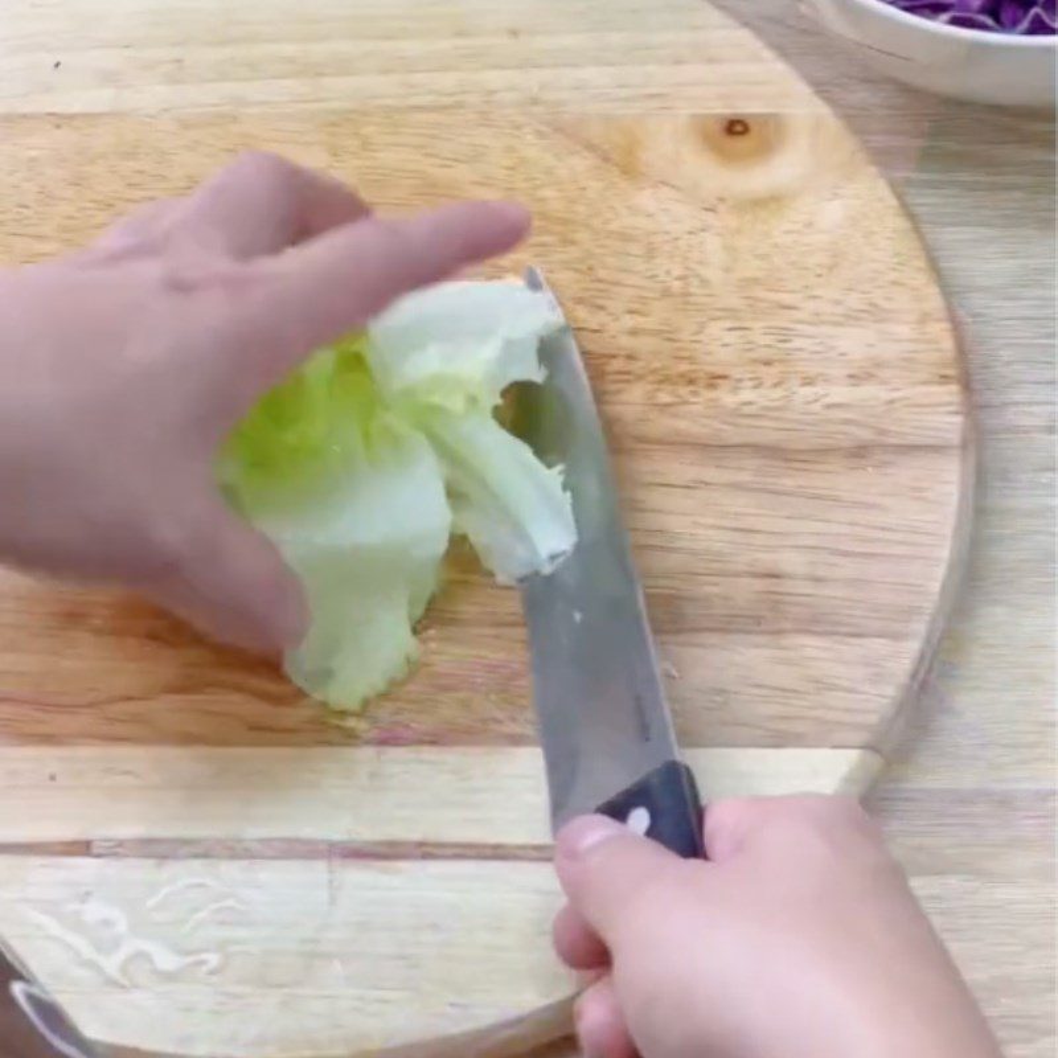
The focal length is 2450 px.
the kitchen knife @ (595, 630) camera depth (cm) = 78
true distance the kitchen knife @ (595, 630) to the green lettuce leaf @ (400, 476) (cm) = 8
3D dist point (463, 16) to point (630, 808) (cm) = 34
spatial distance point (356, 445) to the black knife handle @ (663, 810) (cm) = 17
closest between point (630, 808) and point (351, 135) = point (630, 808)
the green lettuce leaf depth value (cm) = 80
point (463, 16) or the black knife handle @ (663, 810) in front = black knife handle @ (663, 810)
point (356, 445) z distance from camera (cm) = 80
